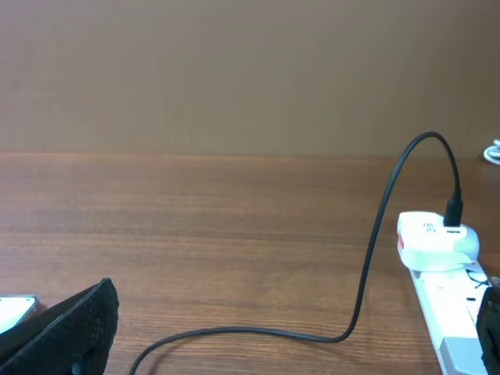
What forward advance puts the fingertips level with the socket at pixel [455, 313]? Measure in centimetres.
15.4 centimetres
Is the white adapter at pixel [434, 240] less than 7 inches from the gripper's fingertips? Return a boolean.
false
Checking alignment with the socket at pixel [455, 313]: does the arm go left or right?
right
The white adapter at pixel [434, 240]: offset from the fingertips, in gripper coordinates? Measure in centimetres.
12.2 centimetres to the right, 13.1 centimetres down, 21.0 centimetres forward
